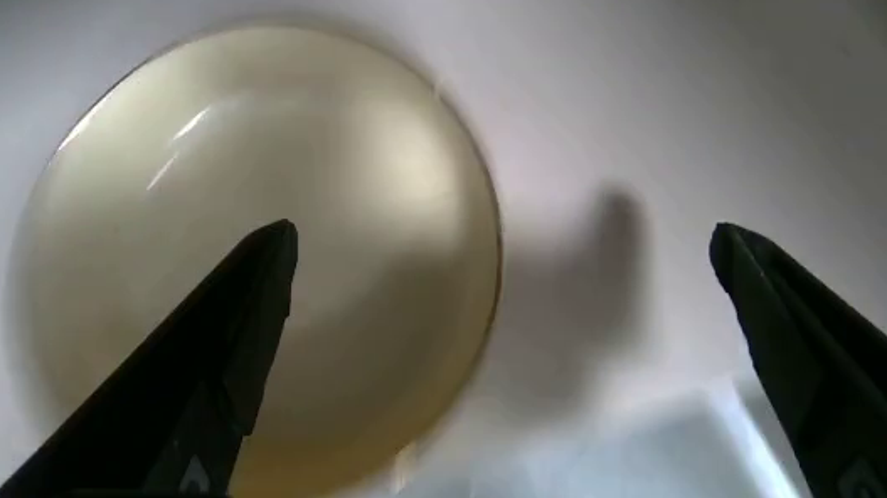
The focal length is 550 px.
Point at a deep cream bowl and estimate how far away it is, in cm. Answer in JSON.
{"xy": [273, 123], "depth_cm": 18.8}
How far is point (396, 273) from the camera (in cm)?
18.4
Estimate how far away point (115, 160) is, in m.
0.19
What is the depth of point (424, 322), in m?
0.18
